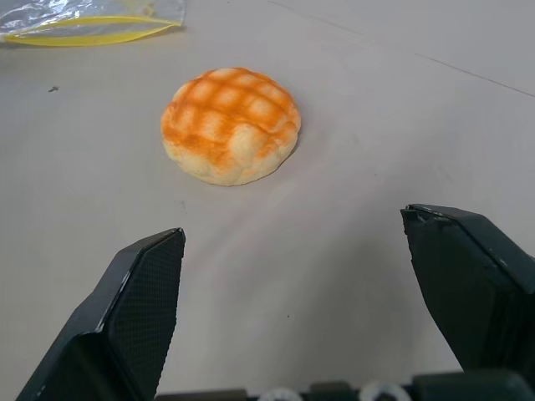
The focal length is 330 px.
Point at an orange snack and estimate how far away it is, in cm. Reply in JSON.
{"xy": [231, 123], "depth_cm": 19.9}
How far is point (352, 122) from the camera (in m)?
0.235
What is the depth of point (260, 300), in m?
0.173
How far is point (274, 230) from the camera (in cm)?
19.7
